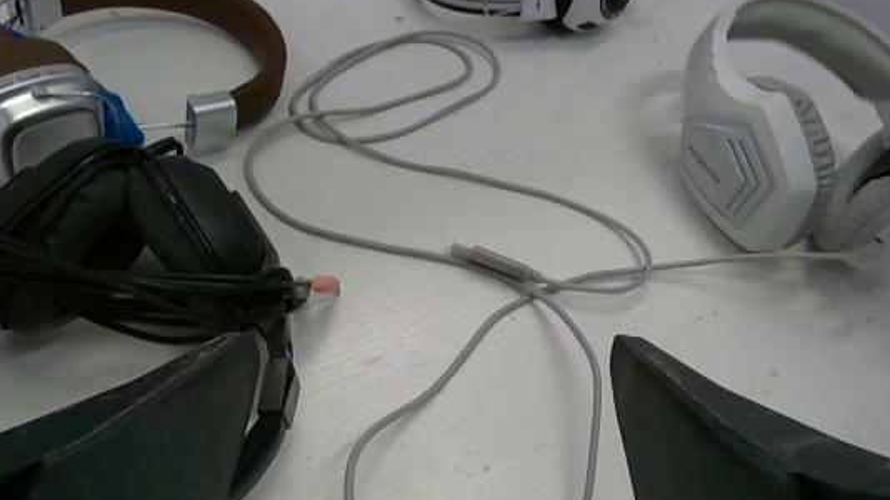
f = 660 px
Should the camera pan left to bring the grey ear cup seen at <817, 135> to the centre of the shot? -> no
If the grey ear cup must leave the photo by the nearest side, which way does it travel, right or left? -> right
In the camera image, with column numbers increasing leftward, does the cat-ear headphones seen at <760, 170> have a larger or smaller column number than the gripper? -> smaller
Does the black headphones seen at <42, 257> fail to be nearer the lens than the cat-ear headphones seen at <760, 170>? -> no
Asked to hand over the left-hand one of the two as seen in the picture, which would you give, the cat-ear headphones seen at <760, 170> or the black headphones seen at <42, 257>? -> the black headphones
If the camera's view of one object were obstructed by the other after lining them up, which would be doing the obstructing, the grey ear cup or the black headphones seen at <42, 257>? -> the black headphones
